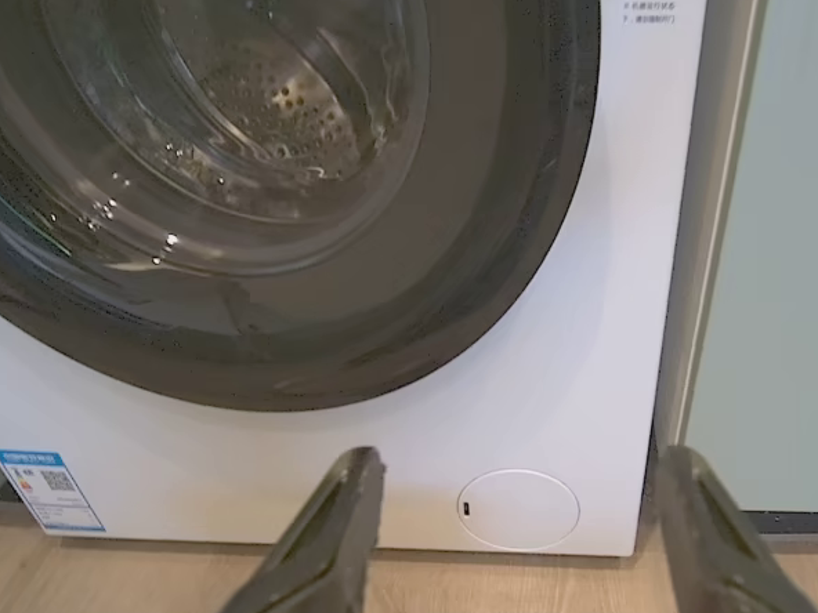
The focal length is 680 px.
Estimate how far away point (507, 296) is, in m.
0.450
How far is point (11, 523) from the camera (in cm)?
74.8
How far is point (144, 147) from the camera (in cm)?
47.0
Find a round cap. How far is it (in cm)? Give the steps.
Pixel: (518, 511)
Endpoints: (460, 510), (579, 510)
Span in pixels = 579 - 460 = 119 px
True span ≈ 10.9 cm
Depth = focal length * true span / span in pixels = 680 * 10.9 / 119 = 62.3 cm
